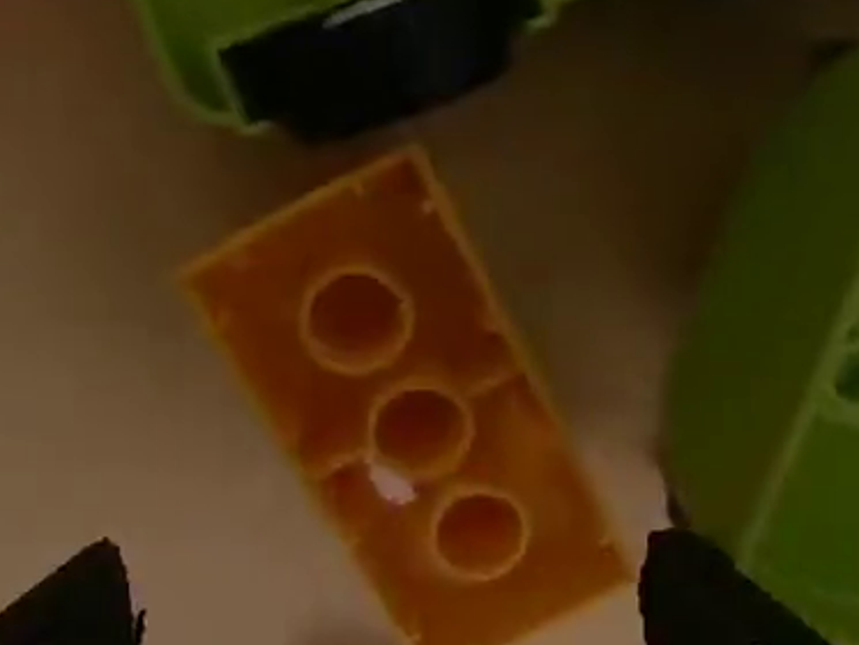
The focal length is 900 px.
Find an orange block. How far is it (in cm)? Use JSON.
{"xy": [422, 494], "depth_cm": 11.5}
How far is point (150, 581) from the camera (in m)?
0.136
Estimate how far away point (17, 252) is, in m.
0.123
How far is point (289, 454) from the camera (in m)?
0.108
